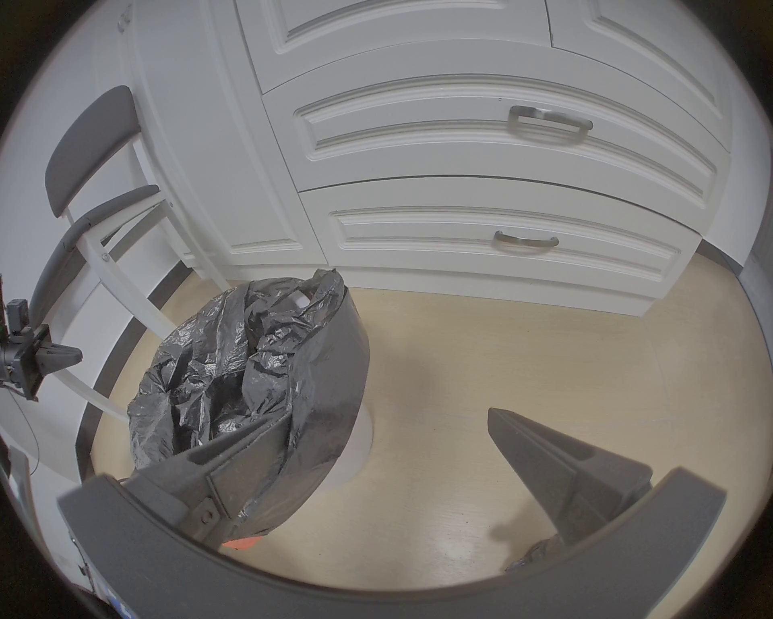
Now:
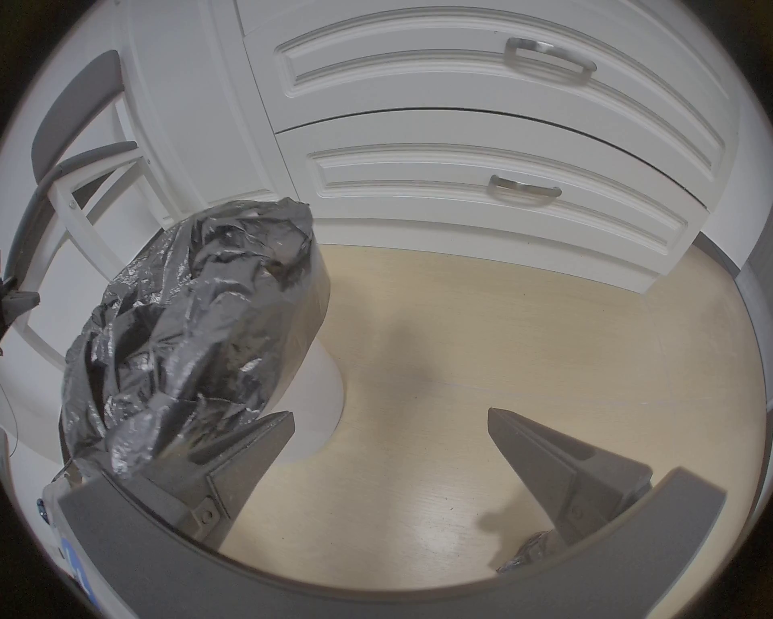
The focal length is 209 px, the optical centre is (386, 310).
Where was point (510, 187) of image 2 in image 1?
[512, 241]
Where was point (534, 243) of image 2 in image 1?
[535, 283]
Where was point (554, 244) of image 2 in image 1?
[554, 283]
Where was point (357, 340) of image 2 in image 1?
[381, 380]
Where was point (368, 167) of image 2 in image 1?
[385, 225]
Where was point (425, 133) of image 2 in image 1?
[436, 197]
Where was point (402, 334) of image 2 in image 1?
[420, 374]
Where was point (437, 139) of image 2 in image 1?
[446, 202]
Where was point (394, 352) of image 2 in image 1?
[414, 389]
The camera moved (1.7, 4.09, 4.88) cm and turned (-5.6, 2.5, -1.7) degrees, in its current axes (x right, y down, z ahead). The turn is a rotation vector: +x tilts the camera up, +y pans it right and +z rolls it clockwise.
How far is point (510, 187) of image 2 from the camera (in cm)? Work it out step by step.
Same point in image 1: (512, 241)
Lens distortion: too large to triangulate
Depth ≈ 24.7 cm
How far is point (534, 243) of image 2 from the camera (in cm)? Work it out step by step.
Same point in image 1: (535, 283)
Lens distortion: too large to triangulate
Depth ≈ 32.1 cm
